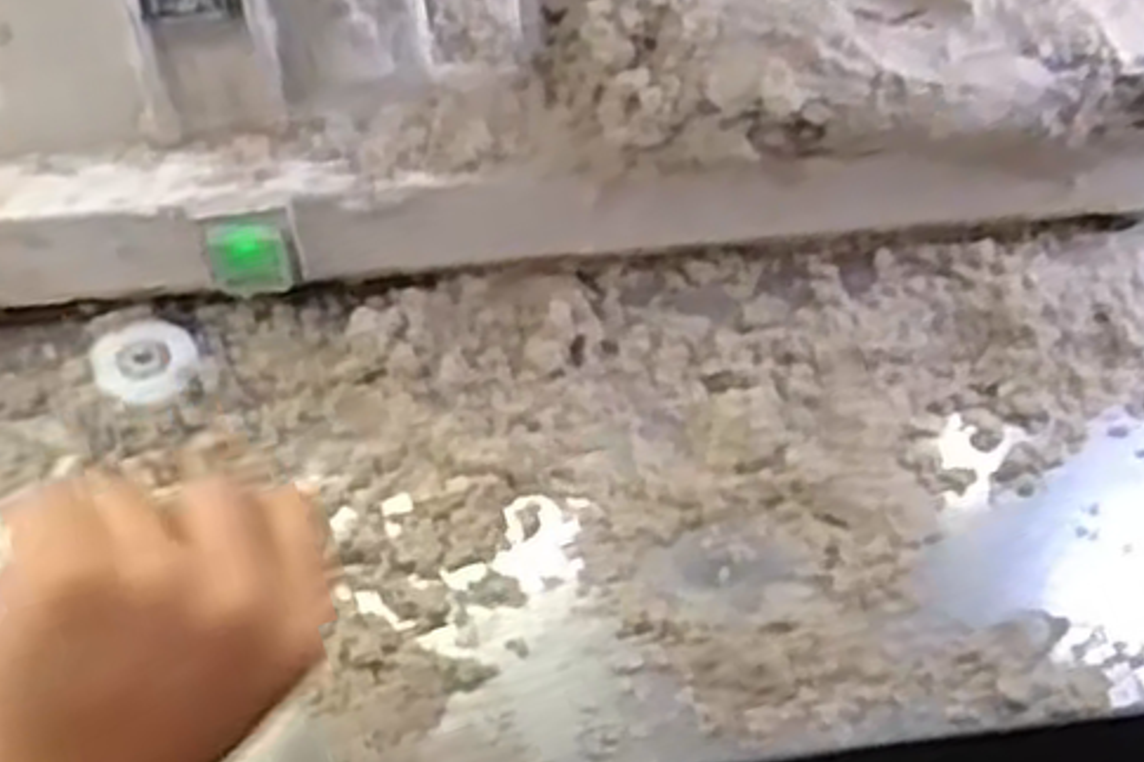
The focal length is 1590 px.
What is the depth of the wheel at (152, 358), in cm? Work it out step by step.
Endpoints: (87, 363), (202, 363)
True size ≈ 3.7 cm
Size in pixels = 202 − 87 = 115 px
Distance = focal length × true size / size in pixels = 1590 × 3.7 / 115 = 51.2 cm
